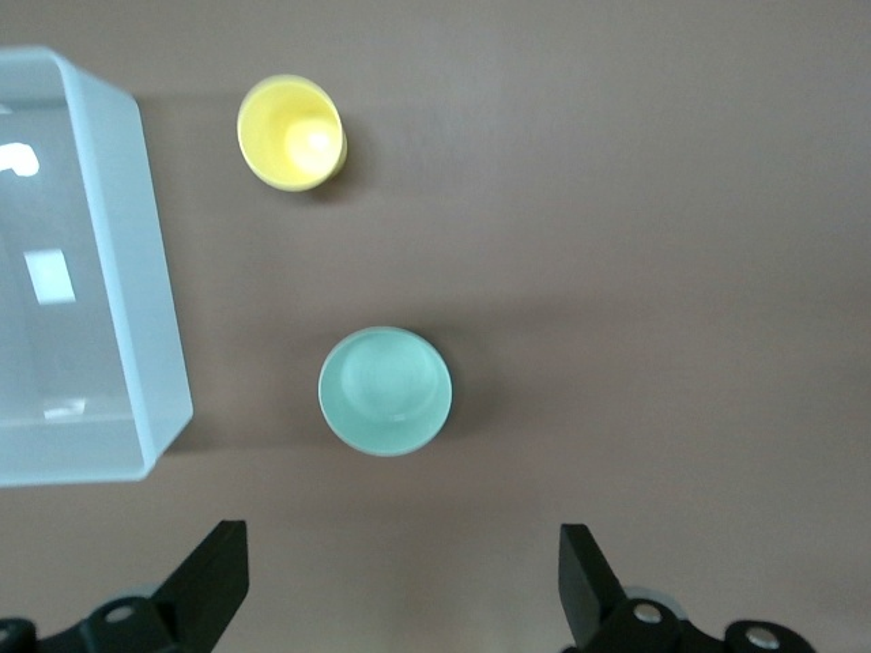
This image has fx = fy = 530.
What's the minimum gripper opening that fits around the mint-green bowl at (x=385, y=391)?
1: 124 mm
2: 224 mm
1
Who is nearer to the camera, the yellow cup at (x=289, y=125) or the mint-green bowl at (x=385, y=391)?
1: the yellow cup
2: the mint-green bowl
1
